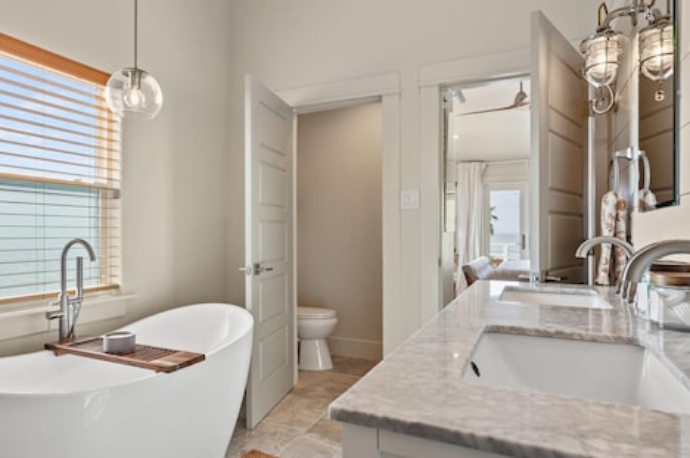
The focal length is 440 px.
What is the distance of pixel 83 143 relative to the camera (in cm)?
227

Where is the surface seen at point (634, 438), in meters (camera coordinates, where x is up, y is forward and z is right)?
(-0.24, 0.51, 0.32)

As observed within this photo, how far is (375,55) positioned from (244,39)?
3.63ft

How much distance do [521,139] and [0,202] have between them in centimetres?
636

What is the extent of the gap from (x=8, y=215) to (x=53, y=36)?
36.0 inches

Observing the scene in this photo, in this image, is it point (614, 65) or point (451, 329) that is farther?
point (614, 65)

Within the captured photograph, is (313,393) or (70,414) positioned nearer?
(70,414)

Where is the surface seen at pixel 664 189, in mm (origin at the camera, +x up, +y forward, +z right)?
(129, 1497, 1032)

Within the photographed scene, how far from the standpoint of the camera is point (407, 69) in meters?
2.81

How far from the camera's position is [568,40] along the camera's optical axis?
2.49 m

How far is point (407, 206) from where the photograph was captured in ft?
9.19

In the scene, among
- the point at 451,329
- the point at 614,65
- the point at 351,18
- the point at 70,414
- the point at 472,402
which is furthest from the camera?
the point at 351,18

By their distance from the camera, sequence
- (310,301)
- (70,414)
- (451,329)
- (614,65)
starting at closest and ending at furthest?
(451,329) → (70,414) → (614,65) → (310,301)

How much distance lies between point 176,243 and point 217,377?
4.08 feet

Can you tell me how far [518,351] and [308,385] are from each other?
2.39 metres

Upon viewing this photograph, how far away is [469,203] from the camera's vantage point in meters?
8.13

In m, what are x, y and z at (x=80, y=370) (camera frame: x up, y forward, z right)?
(-0.67, 1.97, -1.25)

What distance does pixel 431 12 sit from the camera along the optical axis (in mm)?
2772

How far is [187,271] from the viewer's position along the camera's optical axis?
288 cm

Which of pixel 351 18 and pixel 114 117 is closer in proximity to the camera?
pixel 114 117

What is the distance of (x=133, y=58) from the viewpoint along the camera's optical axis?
2.52m

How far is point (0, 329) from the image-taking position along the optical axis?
1.80 m

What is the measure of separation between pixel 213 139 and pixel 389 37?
141 cm
